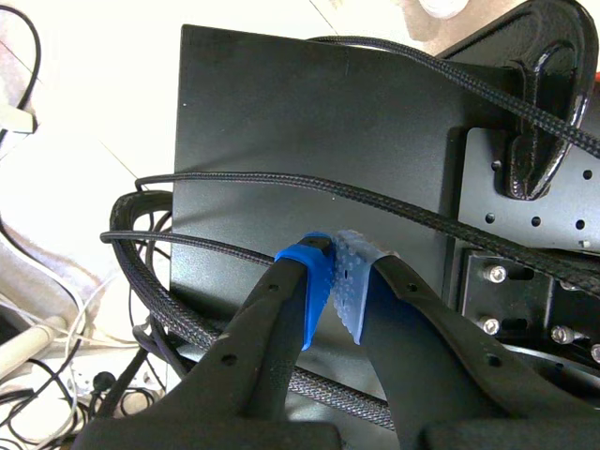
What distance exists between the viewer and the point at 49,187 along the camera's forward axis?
0.743 metres

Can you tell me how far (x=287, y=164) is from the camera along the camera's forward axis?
7.76 inches

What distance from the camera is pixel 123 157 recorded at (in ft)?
2.453

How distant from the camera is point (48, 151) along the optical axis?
0.733 metres

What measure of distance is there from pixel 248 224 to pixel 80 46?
74.3 centimetres

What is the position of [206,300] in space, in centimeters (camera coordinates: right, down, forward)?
(-5.2, 3.7, 20.0)

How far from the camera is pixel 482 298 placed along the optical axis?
193 millimetres

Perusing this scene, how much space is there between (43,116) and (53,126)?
2.5 centimetres

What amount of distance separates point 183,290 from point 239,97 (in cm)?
10.6

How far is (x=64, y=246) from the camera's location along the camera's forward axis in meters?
0.764

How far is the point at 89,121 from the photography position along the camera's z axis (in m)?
0.732

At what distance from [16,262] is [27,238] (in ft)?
0.192

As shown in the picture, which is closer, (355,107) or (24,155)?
(355,107)

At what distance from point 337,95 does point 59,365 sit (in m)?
0.876

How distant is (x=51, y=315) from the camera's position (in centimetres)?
78.6

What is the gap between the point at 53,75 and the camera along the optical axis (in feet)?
2.342

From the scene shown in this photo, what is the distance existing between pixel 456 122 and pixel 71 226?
31.31 inches

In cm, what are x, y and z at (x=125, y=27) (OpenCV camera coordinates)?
(-34.7, -39.8, 71.1)

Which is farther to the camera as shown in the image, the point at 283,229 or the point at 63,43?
the point at 63,43

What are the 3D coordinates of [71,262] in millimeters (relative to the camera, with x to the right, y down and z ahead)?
(-488, 64, 770)

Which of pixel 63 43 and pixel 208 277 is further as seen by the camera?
pixel 63 43
